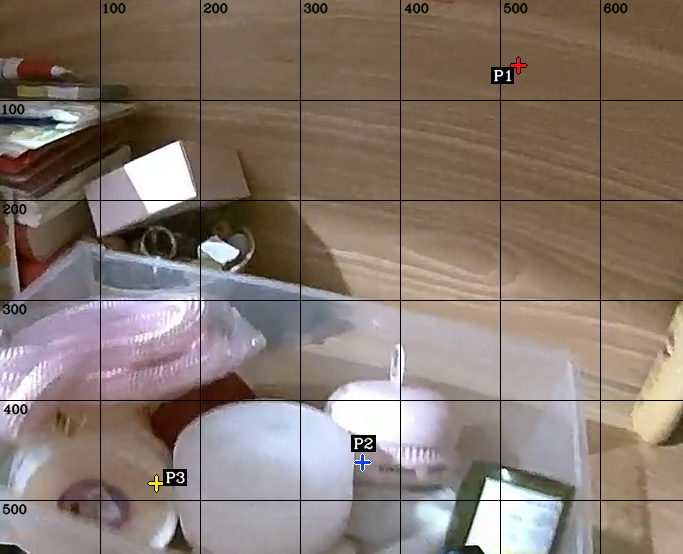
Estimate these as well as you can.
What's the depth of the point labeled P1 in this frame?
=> approximately 30.3 cm
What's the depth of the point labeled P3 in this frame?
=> approximately 19.3 cm
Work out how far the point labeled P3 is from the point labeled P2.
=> approximately 8.2 cm
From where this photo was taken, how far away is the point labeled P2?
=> approximately 22.8 cm
